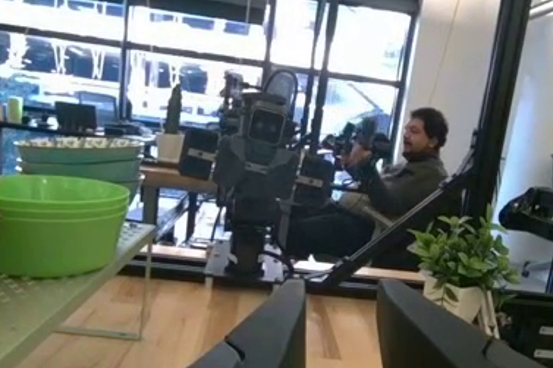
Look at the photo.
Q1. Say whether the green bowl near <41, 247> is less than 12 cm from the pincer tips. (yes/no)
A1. no

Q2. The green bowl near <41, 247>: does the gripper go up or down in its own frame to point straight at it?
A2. down

